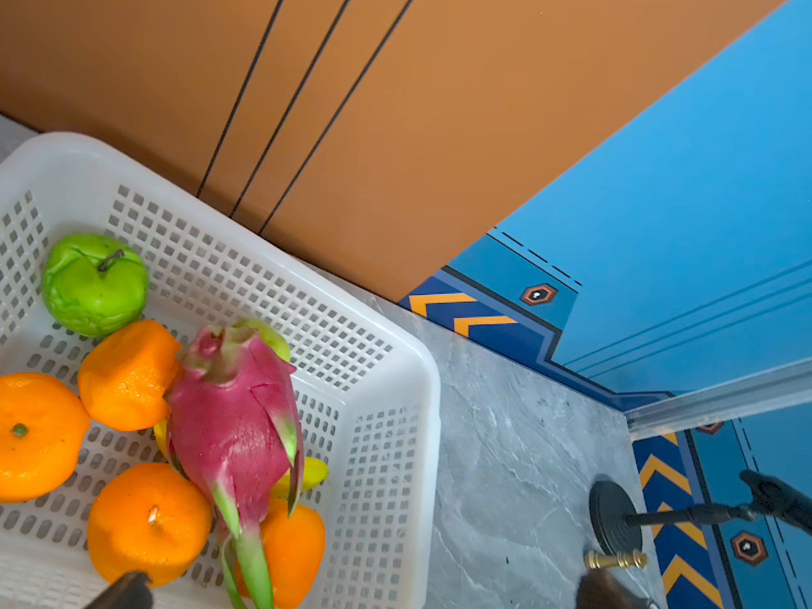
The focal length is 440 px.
<question>If the green apple at (95, 291) were slid sideways to the farther side edge of the photo, which edge would it reach, left or right?</question>
<answer>right</answer>
<question>For an observer opposite the camera and looking at it, does the green apple at (95, 291) appear to the left of the pink dragon fruit at (237, 423)?</question>
<answer>no</answer>
<question>If this photo were flipped upside down, would the green apple at (95, 291) appear above the pink dragon fruit at (237, 423)?</question>
<answer>no</answer>
